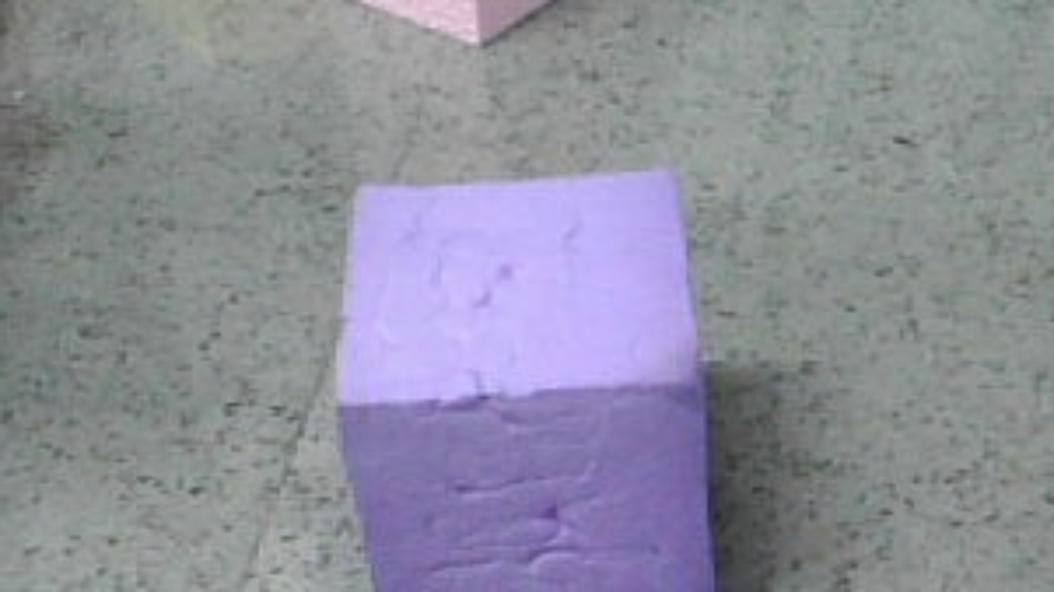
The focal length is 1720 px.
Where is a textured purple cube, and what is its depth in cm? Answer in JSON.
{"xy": [523, 397], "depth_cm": 26.9}
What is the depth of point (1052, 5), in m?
0.465
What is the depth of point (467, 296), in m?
0.286
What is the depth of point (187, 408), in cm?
35.8
